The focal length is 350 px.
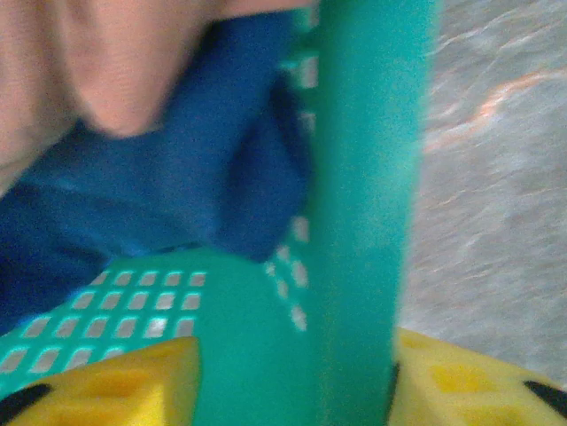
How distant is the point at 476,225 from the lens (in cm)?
16.9

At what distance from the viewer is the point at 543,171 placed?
6.42 inches

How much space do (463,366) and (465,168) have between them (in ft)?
0.399

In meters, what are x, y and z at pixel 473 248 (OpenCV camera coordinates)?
(0.097, 0.017, 0.172)

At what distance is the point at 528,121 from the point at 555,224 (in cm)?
5.4

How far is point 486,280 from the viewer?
17.7 cm

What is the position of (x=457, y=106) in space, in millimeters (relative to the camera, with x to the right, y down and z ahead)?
(80, -48, 154)

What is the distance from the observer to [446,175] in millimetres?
162

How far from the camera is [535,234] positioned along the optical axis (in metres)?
0.172

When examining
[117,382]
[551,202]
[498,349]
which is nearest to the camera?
[117,382]

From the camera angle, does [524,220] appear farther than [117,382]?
Yes

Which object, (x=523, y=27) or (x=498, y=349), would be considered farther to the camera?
(x=498, y=349)

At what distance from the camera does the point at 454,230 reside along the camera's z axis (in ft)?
0.556

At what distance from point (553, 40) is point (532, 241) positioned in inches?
3.62

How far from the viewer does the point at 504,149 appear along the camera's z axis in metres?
0.160

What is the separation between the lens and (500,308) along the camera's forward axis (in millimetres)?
182

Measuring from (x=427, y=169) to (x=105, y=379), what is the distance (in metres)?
0.149
